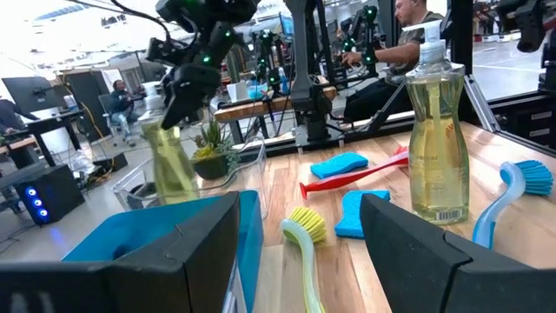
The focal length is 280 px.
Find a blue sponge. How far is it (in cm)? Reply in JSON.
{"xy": [348, 161], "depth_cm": 60.9}
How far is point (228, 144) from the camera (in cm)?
72.9
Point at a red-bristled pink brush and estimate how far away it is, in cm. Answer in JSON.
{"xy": [342, 179], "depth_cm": 52.9}
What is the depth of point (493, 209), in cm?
34.7
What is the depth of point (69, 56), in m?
3.976
